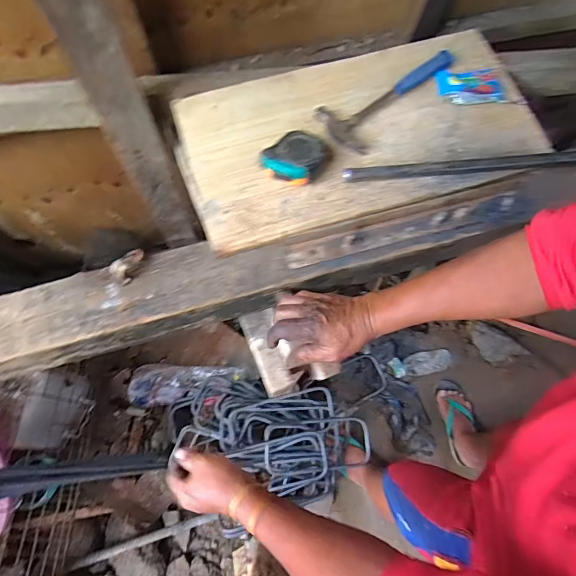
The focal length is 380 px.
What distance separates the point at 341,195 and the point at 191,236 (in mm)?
640

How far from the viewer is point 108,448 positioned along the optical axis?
1.161 metres

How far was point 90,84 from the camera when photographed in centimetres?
58.2

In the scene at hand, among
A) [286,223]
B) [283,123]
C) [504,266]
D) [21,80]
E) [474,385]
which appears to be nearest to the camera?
[504,266]

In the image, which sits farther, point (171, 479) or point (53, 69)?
point (53, 69)

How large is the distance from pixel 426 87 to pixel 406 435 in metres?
1.039

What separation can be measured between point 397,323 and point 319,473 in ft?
2.553

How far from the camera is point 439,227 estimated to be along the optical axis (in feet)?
1.889

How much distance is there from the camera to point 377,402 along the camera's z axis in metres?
1.278

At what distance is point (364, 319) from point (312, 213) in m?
0.207

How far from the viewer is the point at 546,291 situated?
369mm

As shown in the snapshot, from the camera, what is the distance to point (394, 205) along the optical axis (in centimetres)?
58.0

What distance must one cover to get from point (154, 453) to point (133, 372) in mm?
257

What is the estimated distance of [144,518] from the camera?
3.481 feet

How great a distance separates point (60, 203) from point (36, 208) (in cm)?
6.8

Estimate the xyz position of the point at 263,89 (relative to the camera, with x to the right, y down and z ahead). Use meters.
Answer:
(-0.043, -0.342, 0.646)

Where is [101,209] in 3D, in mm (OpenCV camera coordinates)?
(-601, -254, 1207)

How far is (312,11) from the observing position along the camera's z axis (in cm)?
75.9

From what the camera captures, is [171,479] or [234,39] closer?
[171,479]

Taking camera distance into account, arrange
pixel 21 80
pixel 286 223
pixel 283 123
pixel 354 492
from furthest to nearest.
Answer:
pixel 354 492 → pixel 21 80 → pixel 283 123 → pixel 286 223

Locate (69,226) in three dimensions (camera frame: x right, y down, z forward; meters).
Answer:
(-0.732, -0.206, 1.256)

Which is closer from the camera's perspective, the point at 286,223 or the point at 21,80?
the point at 286,223

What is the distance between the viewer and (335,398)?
127.3 cm
